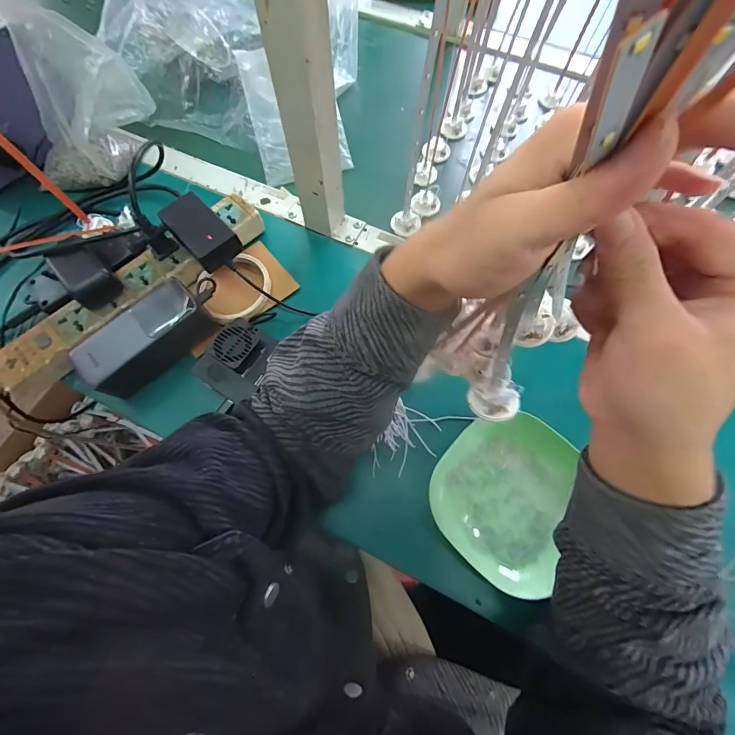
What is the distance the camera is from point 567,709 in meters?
0.26

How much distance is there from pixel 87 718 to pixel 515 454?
351 mm

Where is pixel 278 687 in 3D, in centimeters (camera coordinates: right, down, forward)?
(-5.2, 18.6, 22.9)

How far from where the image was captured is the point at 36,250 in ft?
1.40

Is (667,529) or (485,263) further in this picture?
(667,529)

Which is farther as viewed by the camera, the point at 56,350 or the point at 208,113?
the point at 208,113

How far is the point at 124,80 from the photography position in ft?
1.52

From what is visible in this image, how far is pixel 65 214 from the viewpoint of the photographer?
479 millimetres

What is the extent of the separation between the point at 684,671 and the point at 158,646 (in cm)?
28.2

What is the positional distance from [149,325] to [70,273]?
128 mm

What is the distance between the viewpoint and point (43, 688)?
5.52 inches

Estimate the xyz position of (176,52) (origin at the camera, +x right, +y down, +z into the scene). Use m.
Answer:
(-0.264, -0.437, 0.522)

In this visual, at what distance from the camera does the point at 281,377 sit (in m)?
0.29

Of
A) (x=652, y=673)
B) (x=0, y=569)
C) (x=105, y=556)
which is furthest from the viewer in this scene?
(x=652, y=673)

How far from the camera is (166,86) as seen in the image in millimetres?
557

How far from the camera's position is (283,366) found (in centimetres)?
30.1

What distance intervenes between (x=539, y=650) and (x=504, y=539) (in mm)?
86

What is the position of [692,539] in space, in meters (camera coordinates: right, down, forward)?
(0.162, 0.086, 0.195)

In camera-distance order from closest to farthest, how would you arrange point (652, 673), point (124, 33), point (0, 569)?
point (0, 569) → point (652, 673) → point (124, 33)

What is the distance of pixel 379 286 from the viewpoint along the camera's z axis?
21.3 centimetres

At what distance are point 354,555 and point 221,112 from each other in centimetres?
64.3

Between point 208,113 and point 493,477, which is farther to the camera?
point 208,113

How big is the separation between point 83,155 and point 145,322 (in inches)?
11.37
